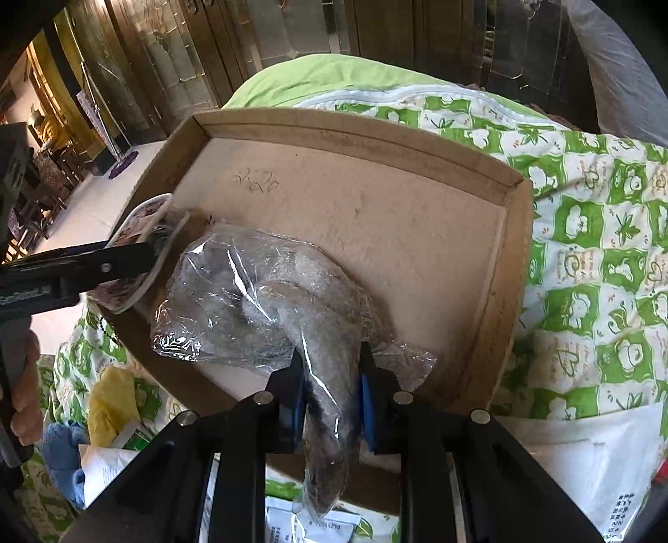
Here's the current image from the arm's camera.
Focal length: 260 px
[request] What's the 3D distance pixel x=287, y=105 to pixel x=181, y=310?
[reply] 10.3 inches
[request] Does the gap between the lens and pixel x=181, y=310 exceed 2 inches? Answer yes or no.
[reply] yes
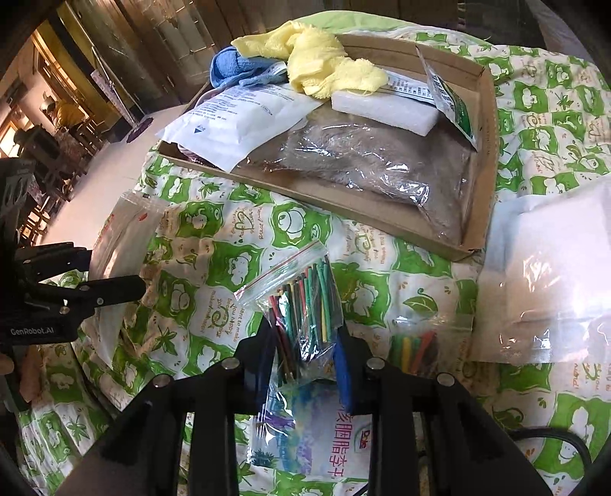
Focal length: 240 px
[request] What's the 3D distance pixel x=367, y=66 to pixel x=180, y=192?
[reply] 8.0 inches
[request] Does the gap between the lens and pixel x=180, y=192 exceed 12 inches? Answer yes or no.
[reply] no
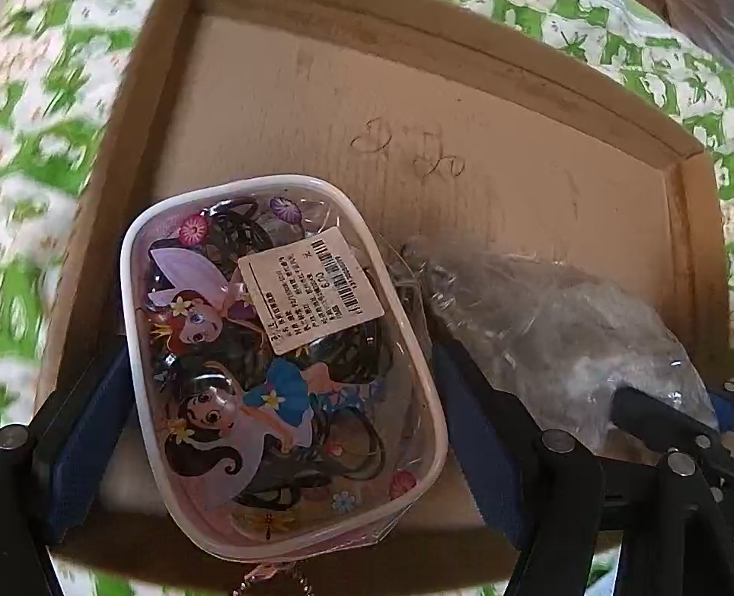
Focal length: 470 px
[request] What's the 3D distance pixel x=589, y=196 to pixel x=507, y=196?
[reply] 2.2 inches
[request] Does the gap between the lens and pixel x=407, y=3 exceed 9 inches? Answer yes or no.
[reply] no
